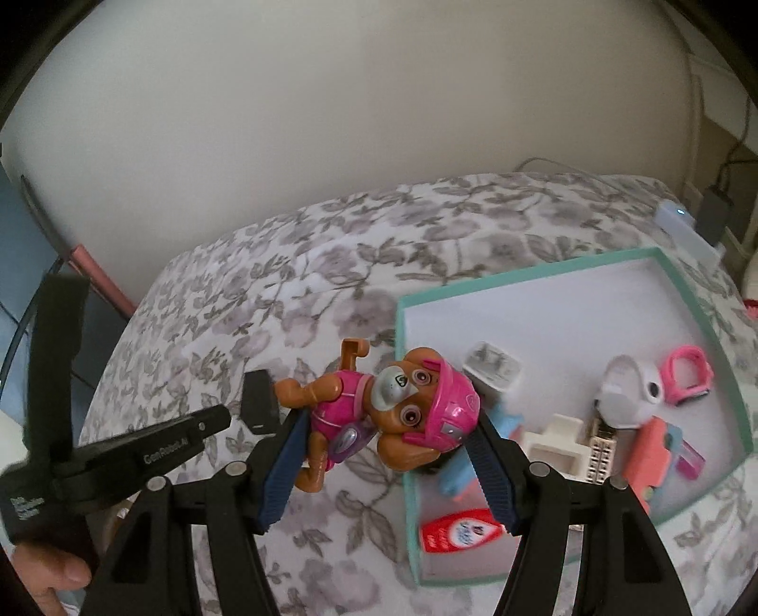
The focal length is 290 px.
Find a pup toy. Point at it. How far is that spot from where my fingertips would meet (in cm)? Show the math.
Where the fingertips would meet: at (386, 414), depth ≈ 12.9 cm
Pup toy: at (389, 408), depth ≈ 9.7 cm
Forward = object depth − fingertip depth = 9.7 − 12.9 = -3.2 cm
Right of the fingertips ≈ 0.0 cm
Down from the fingertips ≈ -1.1 cm
Straight-line distance = √(forward² + right² + down²) = √((-3.2)² + 0.0² + (-1.1)²) = 3.4 cm
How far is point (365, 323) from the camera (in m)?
0.300
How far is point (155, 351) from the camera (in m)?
0.441
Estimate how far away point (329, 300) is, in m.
0.329
